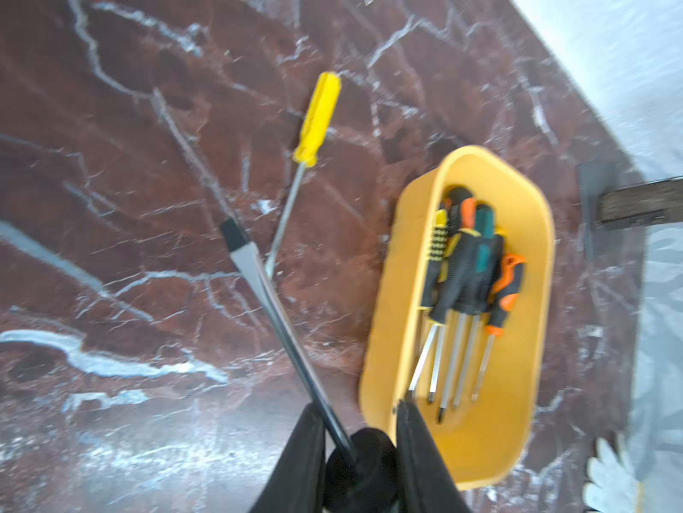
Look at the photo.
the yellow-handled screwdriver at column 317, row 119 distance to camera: 0.215 metres
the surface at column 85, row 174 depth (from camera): 0.171 metres
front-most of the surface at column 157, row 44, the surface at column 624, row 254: the surface at column 157, row 44
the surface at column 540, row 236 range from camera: 0.281 metres
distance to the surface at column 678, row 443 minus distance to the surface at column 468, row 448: 0.232 metres
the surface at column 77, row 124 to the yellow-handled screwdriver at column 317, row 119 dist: 0.140 metres
